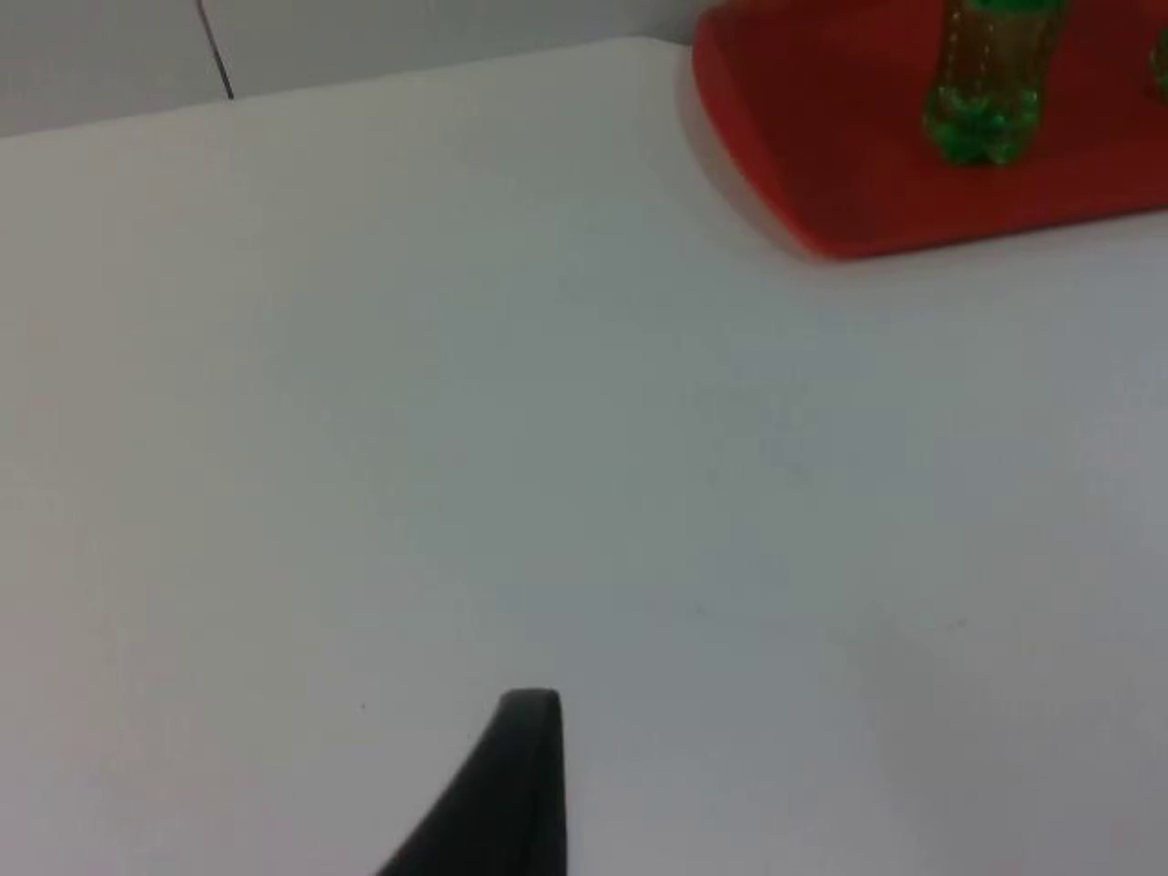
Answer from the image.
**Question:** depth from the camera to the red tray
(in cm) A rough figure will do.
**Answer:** 69 cm

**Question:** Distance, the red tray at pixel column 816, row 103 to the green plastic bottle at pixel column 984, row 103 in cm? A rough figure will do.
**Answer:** 11 cm

